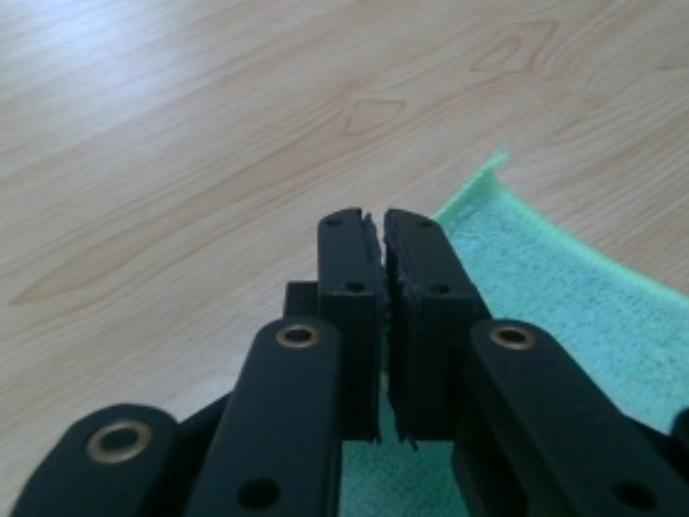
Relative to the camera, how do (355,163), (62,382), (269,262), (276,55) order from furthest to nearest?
(276,55) → (355,163) → (269,262) → (62,382)

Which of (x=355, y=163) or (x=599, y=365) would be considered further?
(x=355, y=163)

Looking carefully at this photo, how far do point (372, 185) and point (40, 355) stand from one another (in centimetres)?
11.9

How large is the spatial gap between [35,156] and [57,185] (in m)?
0.017

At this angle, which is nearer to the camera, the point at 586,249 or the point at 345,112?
the point at 586,249

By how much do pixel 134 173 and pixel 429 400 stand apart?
14.2cm

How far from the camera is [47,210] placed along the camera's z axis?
0.176m

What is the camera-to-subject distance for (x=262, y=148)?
0.197 m

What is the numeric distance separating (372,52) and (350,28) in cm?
1.8

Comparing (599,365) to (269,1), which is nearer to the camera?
(599,365)

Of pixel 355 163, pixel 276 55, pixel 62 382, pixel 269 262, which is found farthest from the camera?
pixel 276 55

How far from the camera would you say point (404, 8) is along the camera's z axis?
24.8cm

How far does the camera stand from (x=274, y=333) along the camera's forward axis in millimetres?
80

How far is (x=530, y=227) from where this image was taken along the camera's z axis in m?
0.190

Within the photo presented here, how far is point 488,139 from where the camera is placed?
21.0 centimetres

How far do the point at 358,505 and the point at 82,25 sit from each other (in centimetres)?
21.6

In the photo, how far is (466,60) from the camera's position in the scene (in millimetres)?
234

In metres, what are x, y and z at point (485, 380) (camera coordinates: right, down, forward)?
(0.019, 0.016, 0.072)

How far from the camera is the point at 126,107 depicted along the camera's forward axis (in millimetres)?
202

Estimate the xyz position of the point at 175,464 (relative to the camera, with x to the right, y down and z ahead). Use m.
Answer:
(-0.020, 0.024, 0.062)

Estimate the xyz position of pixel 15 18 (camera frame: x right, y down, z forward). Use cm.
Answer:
(-13.8, -10.1, 22.2)

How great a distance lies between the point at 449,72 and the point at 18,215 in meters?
0.174

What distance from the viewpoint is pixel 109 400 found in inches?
5.77
